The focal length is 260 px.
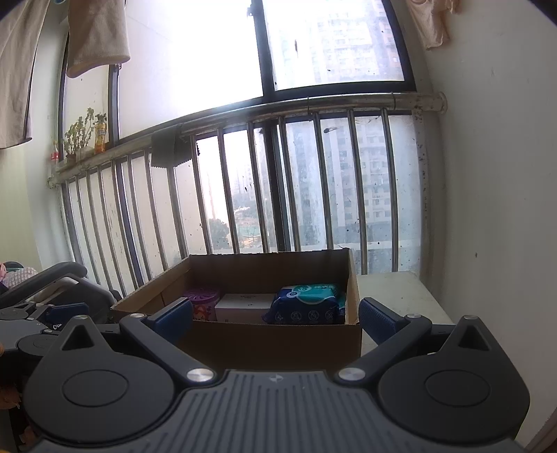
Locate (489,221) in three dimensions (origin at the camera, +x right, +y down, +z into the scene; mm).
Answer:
(517, -39, 483)

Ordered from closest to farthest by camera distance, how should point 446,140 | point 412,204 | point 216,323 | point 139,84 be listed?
point 216,323 < point 446,140 < point 412,204 < point 139,84

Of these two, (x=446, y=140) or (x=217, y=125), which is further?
(x=217, y=125)

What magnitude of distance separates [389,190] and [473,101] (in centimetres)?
39.3

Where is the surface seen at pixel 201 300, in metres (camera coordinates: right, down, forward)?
(-0.119, 0.097, 0.376)

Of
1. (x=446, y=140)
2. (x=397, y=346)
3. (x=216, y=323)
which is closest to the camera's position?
(x=397, y=346)

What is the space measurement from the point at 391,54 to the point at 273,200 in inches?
27.41

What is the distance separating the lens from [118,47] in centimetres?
45.2

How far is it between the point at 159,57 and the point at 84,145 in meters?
0.568

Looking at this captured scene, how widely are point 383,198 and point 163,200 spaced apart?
2.628ft

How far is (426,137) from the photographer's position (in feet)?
2.281

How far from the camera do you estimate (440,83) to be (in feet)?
1.945

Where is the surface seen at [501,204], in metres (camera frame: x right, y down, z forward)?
(0.504, -0.074, 0.423)

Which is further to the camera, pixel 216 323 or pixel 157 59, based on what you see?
pixel 157 59

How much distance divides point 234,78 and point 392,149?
2.028 ft

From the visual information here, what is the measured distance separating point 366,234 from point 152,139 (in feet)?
2.681

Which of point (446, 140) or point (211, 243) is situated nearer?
point (446, 140)

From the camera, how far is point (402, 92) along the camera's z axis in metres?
0.705

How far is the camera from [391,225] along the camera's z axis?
766 millimetres

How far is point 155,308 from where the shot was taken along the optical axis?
0.327 m

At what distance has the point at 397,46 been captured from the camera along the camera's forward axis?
26.12 inches

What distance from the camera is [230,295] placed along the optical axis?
0.409 m

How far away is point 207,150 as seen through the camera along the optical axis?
33.83 inches
